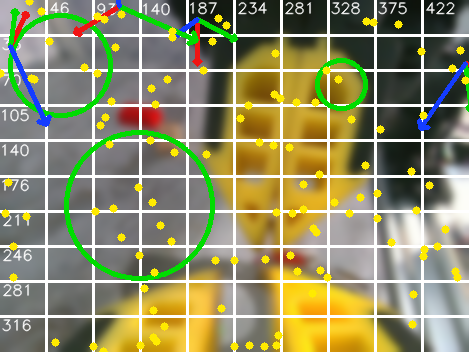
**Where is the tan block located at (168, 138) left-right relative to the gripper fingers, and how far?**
10.6 cm to the left

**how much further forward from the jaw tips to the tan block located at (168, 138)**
33.3 cm

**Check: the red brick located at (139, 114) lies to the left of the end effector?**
yes

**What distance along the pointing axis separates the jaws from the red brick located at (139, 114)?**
38.4 cm

